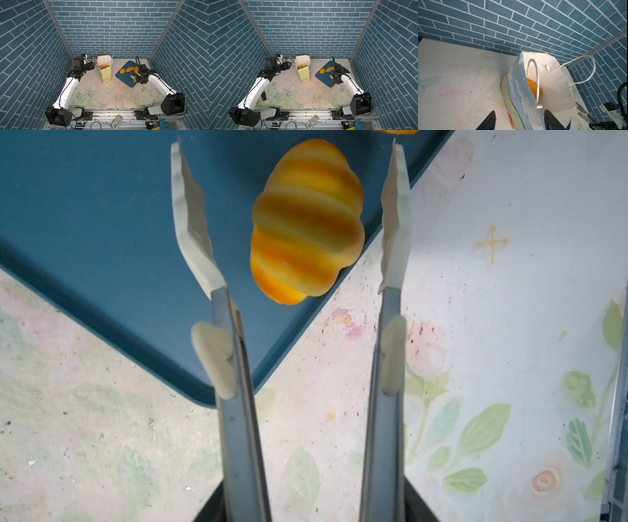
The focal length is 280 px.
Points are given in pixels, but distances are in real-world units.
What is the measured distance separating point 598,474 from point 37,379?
469 millimetres

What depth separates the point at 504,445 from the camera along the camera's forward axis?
0.246m

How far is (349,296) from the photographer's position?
21.2 centimetres

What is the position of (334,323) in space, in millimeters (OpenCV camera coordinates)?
(16, -2, 214)

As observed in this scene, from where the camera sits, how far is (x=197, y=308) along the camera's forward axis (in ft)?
0.651

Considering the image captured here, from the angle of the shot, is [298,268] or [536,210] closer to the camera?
[298,268]

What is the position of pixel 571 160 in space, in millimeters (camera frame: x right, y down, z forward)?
(191, -116, 214)

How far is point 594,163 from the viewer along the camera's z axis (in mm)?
216

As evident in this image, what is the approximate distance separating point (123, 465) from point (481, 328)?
0.294 m

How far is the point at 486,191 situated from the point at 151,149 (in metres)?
0.231

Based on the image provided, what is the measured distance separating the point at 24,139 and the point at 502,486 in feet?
1.393

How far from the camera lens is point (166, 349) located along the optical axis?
0.202 m

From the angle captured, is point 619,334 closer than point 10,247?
No

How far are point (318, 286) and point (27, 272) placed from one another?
189 mm

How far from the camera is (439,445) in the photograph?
0.240 meters

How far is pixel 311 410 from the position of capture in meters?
0.223

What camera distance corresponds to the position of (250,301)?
0.201 metres

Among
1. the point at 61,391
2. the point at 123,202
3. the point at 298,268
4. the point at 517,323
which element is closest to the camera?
the point at 298,268

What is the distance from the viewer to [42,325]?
0.636 ft

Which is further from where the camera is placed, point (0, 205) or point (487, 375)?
point (487, 375)

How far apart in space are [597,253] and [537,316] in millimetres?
64

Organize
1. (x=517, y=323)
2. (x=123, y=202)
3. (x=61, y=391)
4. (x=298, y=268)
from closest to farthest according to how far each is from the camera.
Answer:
(x=298, y=268) < (x=123, y=202) < (x=61, y=391) < (x=517, y=323)

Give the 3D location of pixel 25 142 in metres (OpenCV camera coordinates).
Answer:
(-0.176, -0.105, 0.172)
